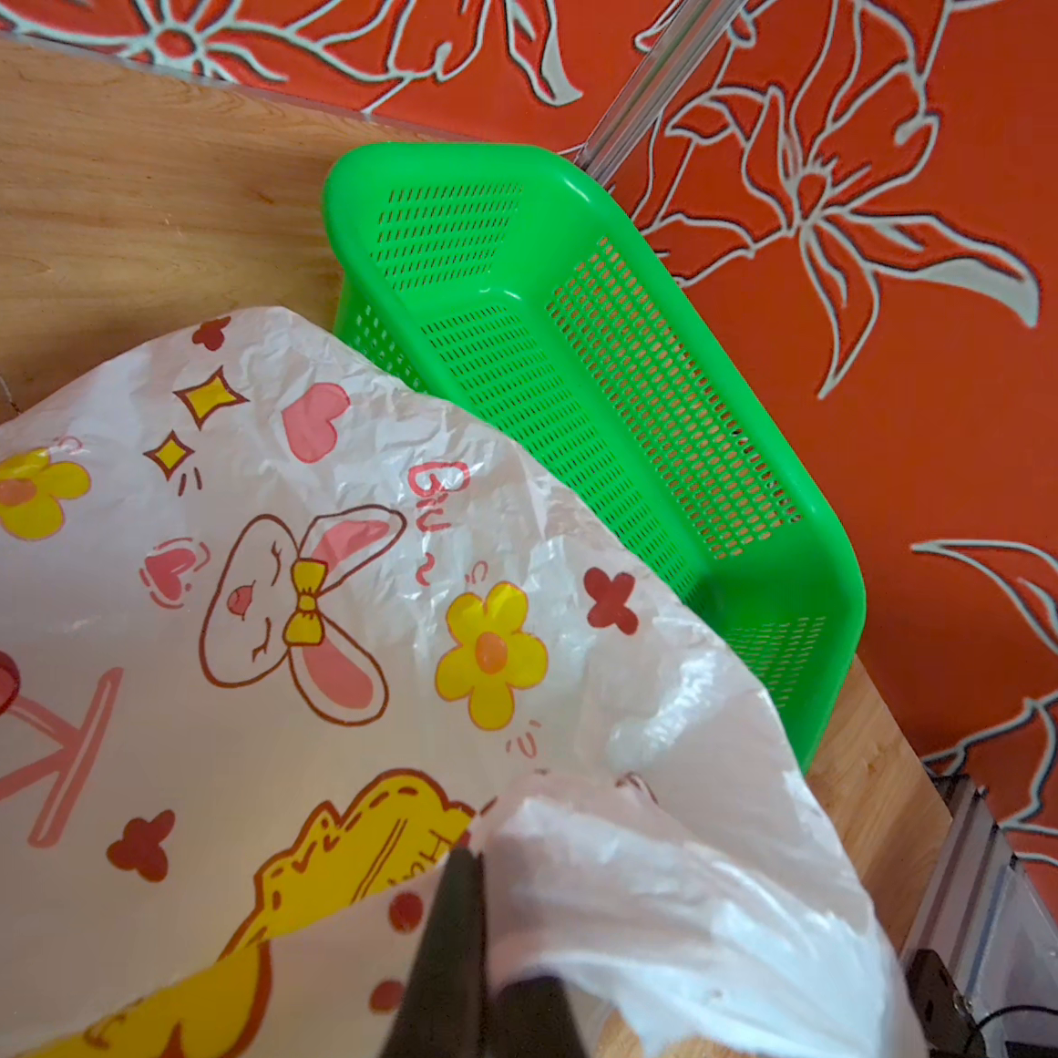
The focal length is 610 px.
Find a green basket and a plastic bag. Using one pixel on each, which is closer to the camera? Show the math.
Green basket: at (511, 298), depth ~ 49.1 cm
Plastic bag: at (49, 742), depth ~ 20.8 cm
Comparison: 20.8 < 49.1
Closer: plastic bag
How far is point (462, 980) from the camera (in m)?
0.068
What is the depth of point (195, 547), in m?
0.242
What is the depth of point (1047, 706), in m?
0.540
